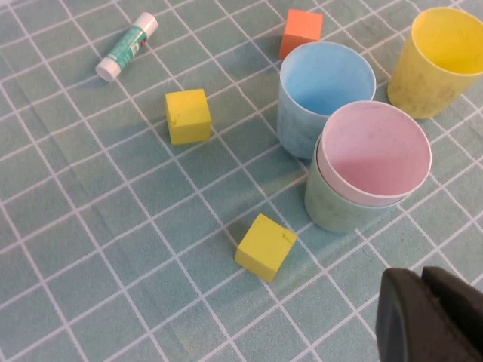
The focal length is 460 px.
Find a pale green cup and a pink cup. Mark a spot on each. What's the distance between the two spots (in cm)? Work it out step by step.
Pale green cup: pixel (339, 212), depth ~ 34.2 cm
Pink cup: pixel (375, 154), depth ~ 36.9 cm
Offset across the image ~ 5.6 cm
Depth offset = 36.9 - 34.2 = 2.7 cm
Distance = sqrt(offset across the image**2 + depth offset**2) = sqrt(5.6**2 + 2.7**2) = 6.2 cm
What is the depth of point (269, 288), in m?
0.37
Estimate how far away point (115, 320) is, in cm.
35.2
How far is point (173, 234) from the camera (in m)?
0.39
